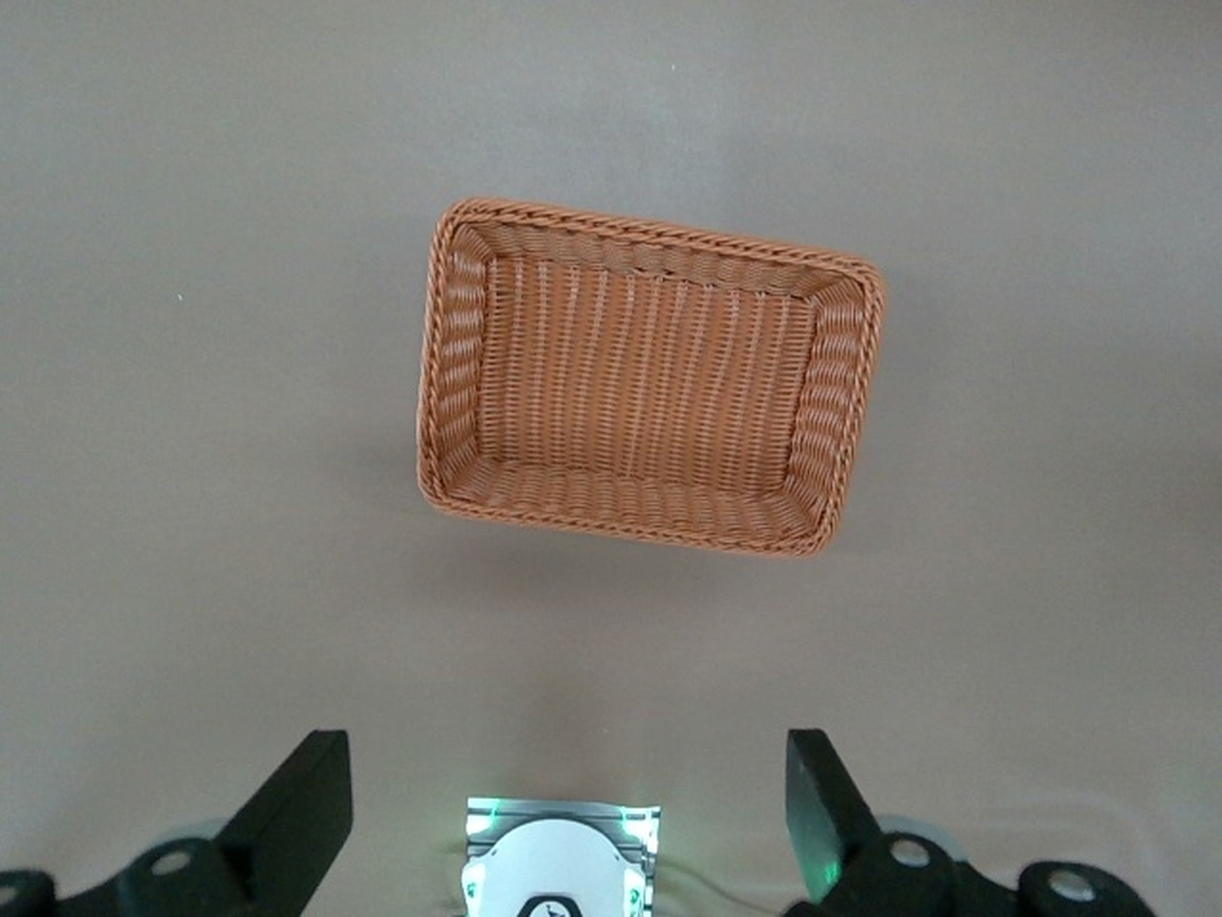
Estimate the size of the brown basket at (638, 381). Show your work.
Actual size: about 33.9 cm
Opposite edges: (424, 350), (863, 407)
Size in pixels = sqrt((863 - 424)^2 + (407 - 350)^2) = 443 px
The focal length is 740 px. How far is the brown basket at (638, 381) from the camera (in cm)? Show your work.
Distance = focal length * actual size / size in pixels = 740 * 33.9 / 443 = 56.6 cm
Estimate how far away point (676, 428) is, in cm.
63.5
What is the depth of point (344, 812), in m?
0.15
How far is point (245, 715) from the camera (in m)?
0.70
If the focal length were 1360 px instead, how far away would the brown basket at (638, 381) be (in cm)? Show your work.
Distance = focal length * actual size / size in pixels = 1360 * 33.9 / 443 = 104.1 cm
